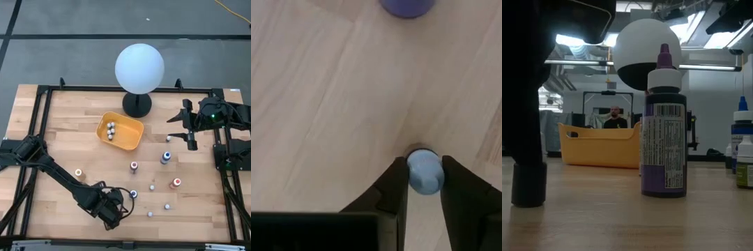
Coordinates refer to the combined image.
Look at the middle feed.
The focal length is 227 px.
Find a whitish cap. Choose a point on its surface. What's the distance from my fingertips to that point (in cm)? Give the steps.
Where the fingertips would meet: pixel (416, 167), depth ≈ 11.0 cm
Whitish cap: pixel (424, 167), depth ≈ 9.2 cm
Forward = object depth − fingertip depth = 9.2 − 11.0 = -1.8 cm
Right of the fingertips ≈ 0.2 cm
Down from the fingertips ≈ -0.3 cm
Straight-line distance = √(forward² + right² + down²) = √((-1.8)² + 0.2² + (-0.3)²) = 1.8 cm
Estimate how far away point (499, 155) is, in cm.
13.2
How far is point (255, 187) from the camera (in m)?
0.12
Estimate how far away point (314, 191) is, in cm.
12.6
